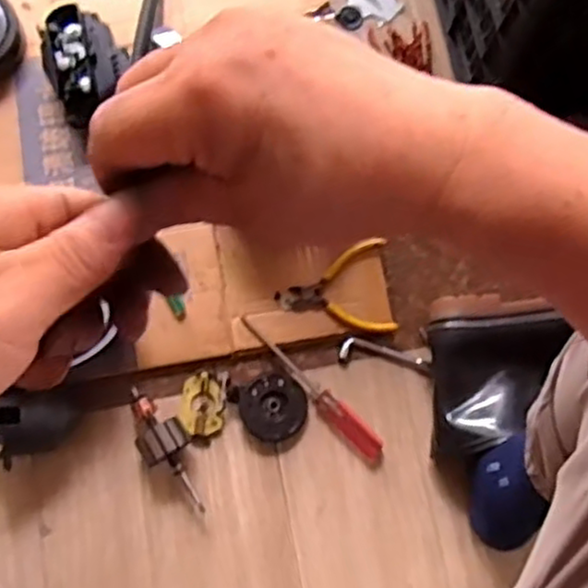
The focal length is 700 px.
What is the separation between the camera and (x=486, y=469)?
2.135 feet

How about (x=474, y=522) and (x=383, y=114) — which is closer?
(x=383, y=114)

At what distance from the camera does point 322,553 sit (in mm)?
711

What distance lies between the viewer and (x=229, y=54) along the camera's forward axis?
0.202m

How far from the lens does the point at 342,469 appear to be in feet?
2.379

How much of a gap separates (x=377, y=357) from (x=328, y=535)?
190 millimetres

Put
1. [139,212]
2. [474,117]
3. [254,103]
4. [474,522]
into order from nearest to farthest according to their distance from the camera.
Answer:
1. [254,103]
2. [474,117]
3. [139,212]
4. [474,522]

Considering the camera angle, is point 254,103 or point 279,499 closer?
point 254,103

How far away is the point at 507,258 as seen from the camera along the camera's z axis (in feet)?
0.756

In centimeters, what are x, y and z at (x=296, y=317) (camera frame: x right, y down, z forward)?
(0.3, 2.4, 74.3)

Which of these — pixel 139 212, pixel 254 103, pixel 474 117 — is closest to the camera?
pixel 254 103

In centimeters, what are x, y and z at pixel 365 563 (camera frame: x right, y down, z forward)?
(7.2, 27.3, 70.9)

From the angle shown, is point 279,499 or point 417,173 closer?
point 417,173

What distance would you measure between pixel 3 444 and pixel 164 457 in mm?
148

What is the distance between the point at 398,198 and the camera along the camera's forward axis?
0.219 meters

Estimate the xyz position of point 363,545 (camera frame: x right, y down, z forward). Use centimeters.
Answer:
(7.1, 25.5, 71.3)

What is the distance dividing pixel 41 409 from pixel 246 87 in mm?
545

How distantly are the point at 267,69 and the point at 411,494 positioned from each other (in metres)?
0.605

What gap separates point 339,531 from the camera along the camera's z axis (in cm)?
71.4

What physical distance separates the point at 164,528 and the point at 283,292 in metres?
0.269

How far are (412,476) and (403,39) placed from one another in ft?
1.660

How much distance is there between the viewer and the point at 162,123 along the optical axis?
208 millimetres

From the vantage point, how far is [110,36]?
79.5cm
